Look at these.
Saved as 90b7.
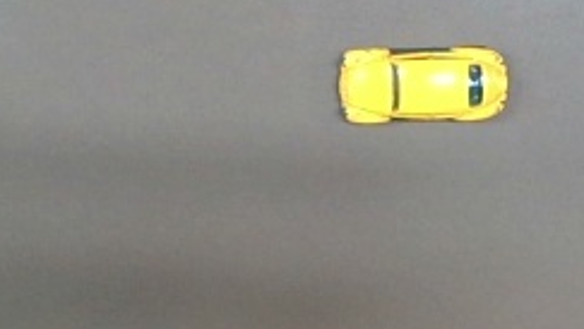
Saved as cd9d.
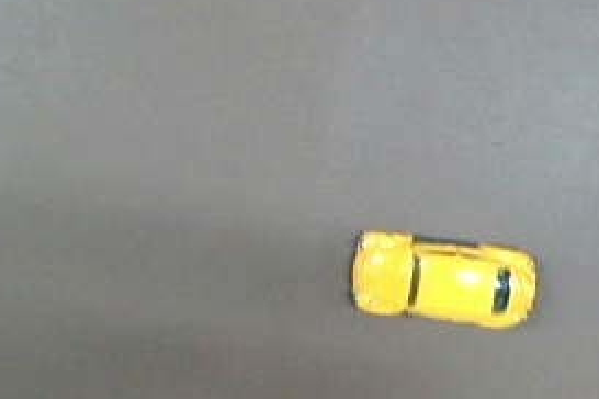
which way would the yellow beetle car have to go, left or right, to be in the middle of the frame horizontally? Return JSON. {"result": "left"}
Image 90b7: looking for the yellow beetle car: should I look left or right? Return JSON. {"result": "right"}
